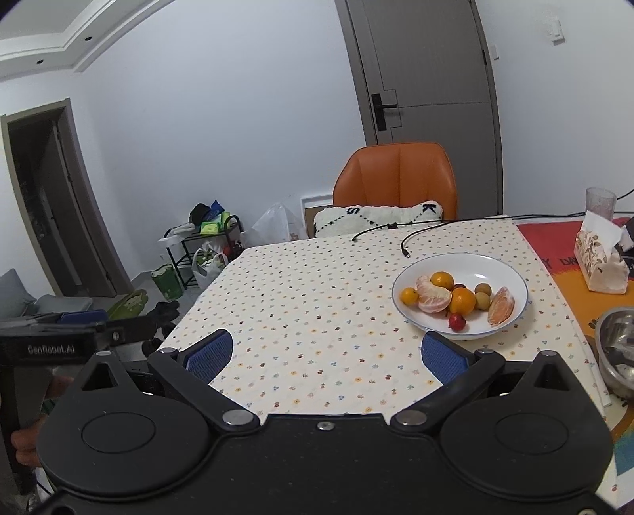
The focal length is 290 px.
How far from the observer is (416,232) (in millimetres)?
667

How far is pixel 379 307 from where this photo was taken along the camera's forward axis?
1.523 ft

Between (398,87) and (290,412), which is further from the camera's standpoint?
(398,87)

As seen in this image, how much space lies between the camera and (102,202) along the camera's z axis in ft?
7.110

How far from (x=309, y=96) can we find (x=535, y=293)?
1.733 meters

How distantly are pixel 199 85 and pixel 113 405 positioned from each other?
7.388 ft

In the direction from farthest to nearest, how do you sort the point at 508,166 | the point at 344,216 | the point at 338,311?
the point at 508,166 → the point at 344,216 → the point at 338,311

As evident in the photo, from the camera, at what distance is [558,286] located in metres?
0.392

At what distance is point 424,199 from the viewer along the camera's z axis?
0.990 metres

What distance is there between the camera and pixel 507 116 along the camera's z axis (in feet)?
4.432

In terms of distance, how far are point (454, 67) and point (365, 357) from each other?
1.816 metres

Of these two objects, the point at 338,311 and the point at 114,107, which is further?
the point at 114,107

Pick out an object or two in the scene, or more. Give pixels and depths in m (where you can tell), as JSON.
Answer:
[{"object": "glass", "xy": [600, 202]}, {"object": "black cable", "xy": [405, 251]}, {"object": "tissue pack", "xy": [600, 258]}, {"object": "steel bowl", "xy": [620, 344]}, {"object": "white plate", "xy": [503, 273], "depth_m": 0.413}, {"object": "red cherry-like fruit", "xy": [457, 321], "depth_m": 0.360}]

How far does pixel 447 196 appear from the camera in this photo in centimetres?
88.5

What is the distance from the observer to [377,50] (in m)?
1.438

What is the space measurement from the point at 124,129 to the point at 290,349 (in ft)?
8.399

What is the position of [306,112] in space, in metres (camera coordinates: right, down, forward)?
(-0.120, -0.947, 1.716)

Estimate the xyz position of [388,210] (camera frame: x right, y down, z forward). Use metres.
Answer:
(0.217, -0.176, 1.002)
